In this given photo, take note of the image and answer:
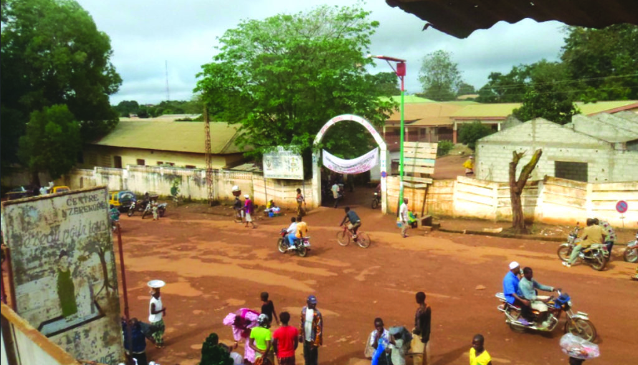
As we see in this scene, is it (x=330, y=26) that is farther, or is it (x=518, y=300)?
(x=330, y=26)

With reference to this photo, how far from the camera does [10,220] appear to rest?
7199 millimetres

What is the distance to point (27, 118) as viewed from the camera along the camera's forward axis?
113ft

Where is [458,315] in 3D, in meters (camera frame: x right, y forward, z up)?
(2.84, 11.08, -2.69)

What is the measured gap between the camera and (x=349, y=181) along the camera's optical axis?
1149 inches

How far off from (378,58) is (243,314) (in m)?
12.0

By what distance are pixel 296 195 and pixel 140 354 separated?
597 inches

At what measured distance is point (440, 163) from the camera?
130 feet

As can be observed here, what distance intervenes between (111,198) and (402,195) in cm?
1469

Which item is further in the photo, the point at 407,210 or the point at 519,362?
the point at 407,210

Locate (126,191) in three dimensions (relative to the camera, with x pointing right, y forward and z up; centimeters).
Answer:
(-979, 2781, -44)

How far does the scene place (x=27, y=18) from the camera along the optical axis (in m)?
34.5

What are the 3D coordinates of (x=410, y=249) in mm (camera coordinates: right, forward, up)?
(2829, 16922, -2066)

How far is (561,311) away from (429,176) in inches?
522

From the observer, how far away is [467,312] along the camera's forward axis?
440 inches

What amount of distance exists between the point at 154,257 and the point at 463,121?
34.6 metres

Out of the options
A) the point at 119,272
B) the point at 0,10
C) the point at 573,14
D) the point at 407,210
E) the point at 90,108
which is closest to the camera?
the point at 573,14

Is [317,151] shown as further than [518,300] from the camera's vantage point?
Yes

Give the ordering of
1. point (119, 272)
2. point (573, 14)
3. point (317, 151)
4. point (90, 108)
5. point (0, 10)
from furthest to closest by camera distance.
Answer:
point (90, 108), point (317, 151), point (119, 272), point (0, 10), point (573, 14)

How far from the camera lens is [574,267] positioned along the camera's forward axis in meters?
13.9

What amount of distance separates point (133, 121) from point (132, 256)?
26.6 metres

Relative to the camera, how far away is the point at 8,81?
33.0 metres

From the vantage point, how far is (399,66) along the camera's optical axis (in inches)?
762
